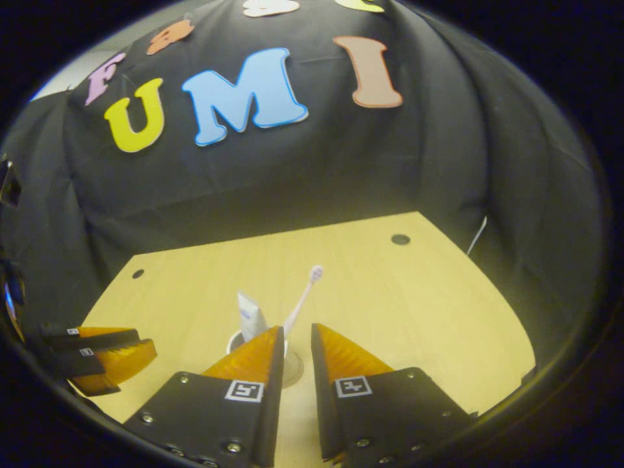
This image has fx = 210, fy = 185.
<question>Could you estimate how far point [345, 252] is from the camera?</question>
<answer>53.1 centimeters</answer>
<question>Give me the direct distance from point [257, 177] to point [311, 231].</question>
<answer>25.0 centimeters</answer>
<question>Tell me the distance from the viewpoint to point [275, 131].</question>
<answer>51.4 centimeters</answer>
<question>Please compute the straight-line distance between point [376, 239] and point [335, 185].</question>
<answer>21.2 centimeters</answer>
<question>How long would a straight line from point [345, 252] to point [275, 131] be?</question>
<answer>40.6 centimeters</answer>
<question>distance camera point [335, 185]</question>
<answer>61.9 centimeters</answer>
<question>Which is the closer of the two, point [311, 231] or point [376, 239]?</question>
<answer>point [376, 239]</answer>
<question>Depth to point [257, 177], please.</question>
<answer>59.6 centimeters</answer>
